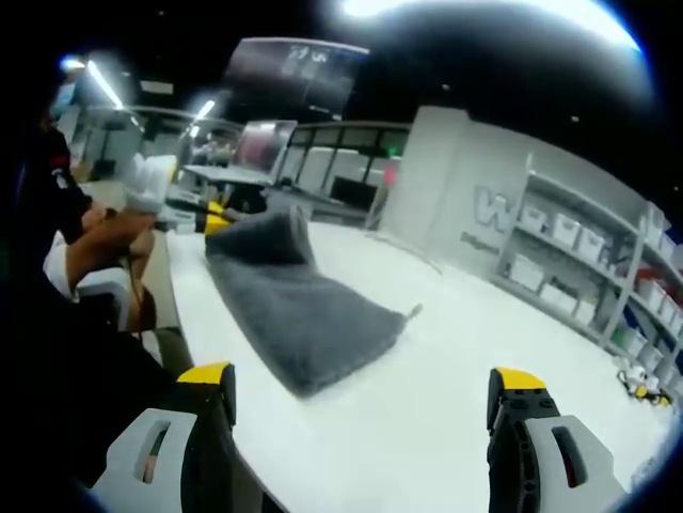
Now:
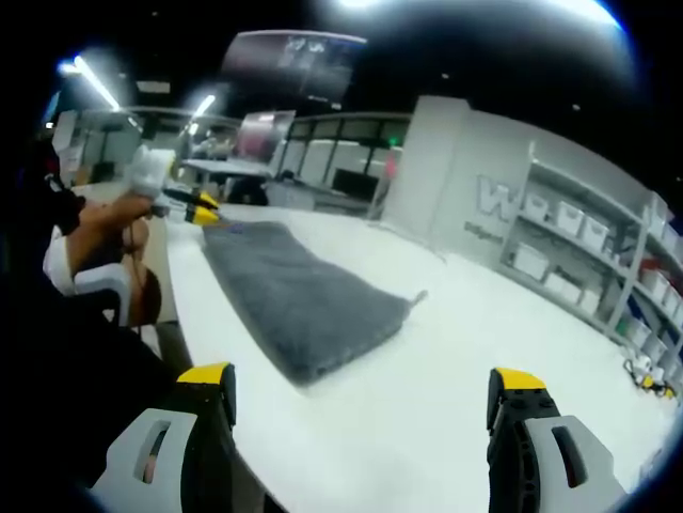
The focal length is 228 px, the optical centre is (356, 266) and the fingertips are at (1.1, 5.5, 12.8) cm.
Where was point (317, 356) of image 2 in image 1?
[317, 370]
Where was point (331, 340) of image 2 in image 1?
[330, 354]
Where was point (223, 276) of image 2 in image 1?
[224, 288]
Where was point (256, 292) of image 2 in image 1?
[258, 305]
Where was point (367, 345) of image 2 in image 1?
[365, 359]
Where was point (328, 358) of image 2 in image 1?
[328, 373]
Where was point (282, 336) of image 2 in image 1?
[283, 350]
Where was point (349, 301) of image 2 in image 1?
[346, 316]
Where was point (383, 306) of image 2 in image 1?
[379, 320]
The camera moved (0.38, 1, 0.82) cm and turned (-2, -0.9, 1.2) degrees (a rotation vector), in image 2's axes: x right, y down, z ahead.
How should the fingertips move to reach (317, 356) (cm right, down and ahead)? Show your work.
Same point in image 1: (317, 370)
Lens distortion: small
Without the rotation = (317, 370) rotated by (2, 0.9, -1.2) degrees = (323, 361)
Shift in x = 323 - 317 = 6 px, too small to triangulate
Estimated depth ≈ 16.9 cm
Right of the camera ≈ -3.1 cm
Down from the camera ≈ 7.2 cm
Offset = (right, down, depth) - fingertips = (-3.1, 7.2, 16.9) - (1.1, 5.5, 12.8) = (-4.2, 1.7, 4.1) cm
Is that point where the fingertips would close? no
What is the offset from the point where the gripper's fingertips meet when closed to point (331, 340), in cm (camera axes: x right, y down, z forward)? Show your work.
Same point in image 1: (330, 354)
Lens distortion: small
Without the rotation = (330, 354) rotated by (2, 0.9, -1.2) degrees = (336, 345)
Shift in x = 336 - 331 = 5 px, too small to triangulate
Estimated depth ≈ 19.1 cm
Right of the camera ≈ -2.2 cm
Down from the camera ≈ 6.5 cm
Offset = (right, down, depth) - fingertips = (-2.2, 6.5, 19.1) - (1.1, 5.5, 12.8) = (-3.3, 1.0, 6.3) cm
Is that point where the fingertips would close? no
